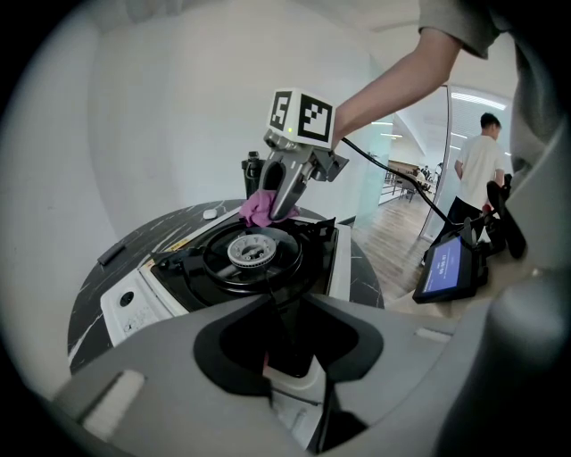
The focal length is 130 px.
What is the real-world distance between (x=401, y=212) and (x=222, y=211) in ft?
11.622

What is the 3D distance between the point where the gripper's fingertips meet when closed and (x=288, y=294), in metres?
0.021

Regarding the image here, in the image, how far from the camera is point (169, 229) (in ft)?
1.259

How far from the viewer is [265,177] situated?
0.781 ft

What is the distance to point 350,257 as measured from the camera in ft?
0.572

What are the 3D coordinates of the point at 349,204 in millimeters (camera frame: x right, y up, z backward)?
(884, 326, -1768)

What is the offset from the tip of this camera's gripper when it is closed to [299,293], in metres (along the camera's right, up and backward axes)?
(0.005, -0.012, -0.016)

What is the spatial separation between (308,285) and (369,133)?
201.4cm

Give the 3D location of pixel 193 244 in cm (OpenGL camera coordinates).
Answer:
(-14.8, -2.6, -19.0)

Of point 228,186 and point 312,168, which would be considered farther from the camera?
point 228,186

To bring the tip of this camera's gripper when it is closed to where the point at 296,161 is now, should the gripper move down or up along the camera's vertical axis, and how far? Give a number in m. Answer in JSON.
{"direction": "up", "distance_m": 0.148}

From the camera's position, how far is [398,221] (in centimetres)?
214.6

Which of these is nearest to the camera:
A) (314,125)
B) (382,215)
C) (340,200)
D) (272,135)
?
(314,125)

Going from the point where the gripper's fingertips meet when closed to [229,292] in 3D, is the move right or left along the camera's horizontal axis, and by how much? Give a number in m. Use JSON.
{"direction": "left", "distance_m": 0.065}

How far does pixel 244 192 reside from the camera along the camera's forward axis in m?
0.940

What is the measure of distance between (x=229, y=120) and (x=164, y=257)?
35.00 inches

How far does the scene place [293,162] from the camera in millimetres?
184

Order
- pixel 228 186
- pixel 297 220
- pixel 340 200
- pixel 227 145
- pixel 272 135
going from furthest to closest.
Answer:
pixel 340 200 → pixel 228 186 → pixel 227 145 → pixel 297 220 → pixel 272 135

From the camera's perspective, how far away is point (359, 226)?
6.525ft

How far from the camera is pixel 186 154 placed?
630 mm

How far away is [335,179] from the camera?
4.645ft

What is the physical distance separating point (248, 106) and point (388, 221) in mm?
2658

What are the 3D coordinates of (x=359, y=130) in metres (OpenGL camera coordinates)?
(0.834, 1.114, -1.228)

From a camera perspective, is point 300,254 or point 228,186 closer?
point 300,254

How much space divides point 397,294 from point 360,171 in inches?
59.05

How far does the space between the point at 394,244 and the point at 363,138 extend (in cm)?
145.1

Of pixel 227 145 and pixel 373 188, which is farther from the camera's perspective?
pixel 373 188
